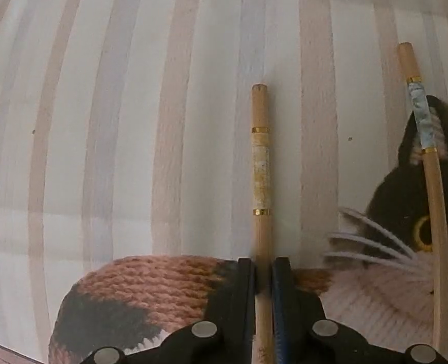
the table @ [156, 42] camera distance (cm) = 14.6
the spot at [55, 286] z-depth (cm) = 14.3
3D distance between the table @ [156, 42] and the spot at [226, 299] (cm) = 12.4
the spot at [330, 310] camera range (cm) = 12.2
depth to the spot at [70, 77] (cm) = 15.2
nearest pick (the spot at [219, 358], the spot at [373, 127]) = spot at [219, 358]
